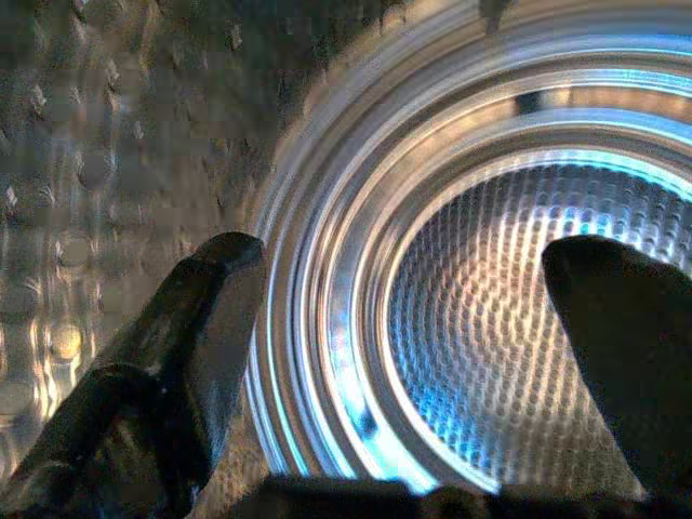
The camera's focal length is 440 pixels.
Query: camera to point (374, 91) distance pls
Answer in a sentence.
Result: I'd say 0.399 metres.
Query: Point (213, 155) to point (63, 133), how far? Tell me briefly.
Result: Close to 0.130 metres.
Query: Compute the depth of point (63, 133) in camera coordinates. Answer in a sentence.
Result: Its depth is about 0.265 metres.
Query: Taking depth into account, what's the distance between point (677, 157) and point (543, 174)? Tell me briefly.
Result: 0.097 metres or so.
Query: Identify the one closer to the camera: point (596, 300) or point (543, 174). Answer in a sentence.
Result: Point (596, 300) sits closer.
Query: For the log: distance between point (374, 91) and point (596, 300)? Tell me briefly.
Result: Roughly 0.354 metres.
